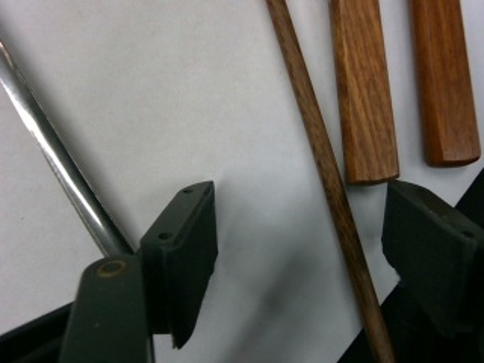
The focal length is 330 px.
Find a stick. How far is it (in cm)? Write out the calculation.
Location: (372, 168)
Edge pixels: (339, 93), (387, 88)
Size in the image = √((387 - 339)² + (93 - 88)²) = 48 px
Physical size ≈ 1.5 cm
Depth = focal length × physical size / size in the image = 330 × 1.5 / 48 = 10.3 cm
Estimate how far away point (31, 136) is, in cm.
10.6
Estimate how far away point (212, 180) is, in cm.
10.9
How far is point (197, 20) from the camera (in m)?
0.108
